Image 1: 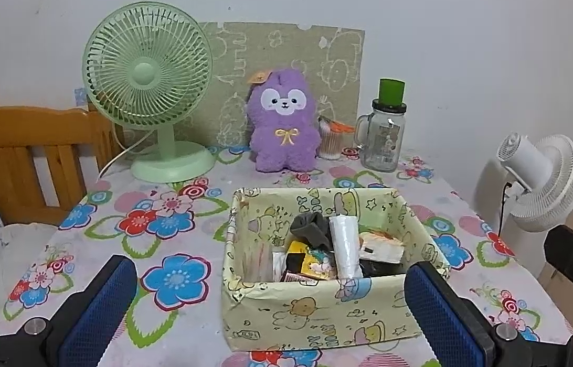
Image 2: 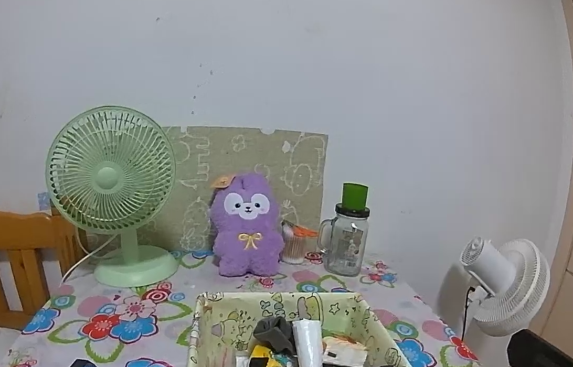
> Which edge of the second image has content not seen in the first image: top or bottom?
top
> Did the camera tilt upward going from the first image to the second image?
yes
